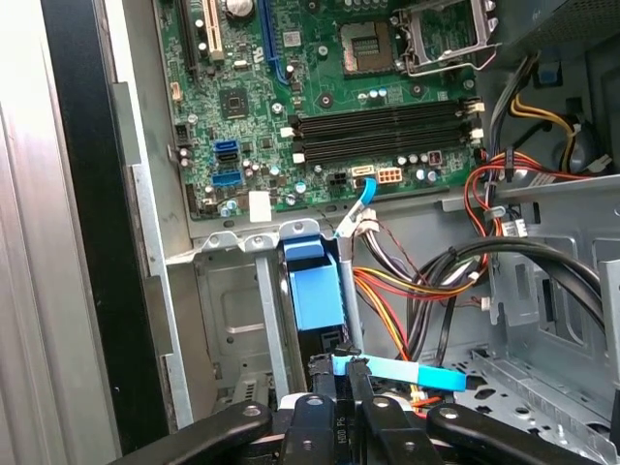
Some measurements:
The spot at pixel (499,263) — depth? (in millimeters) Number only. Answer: 276
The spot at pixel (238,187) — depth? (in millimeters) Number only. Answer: 299
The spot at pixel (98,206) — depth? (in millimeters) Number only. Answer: 142
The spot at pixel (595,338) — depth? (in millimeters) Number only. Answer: 227
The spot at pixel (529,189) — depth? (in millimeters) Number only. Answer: 259
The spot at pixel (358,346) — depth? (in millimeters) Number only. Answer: 178
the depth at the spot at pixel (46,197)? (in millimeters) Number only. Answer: 304
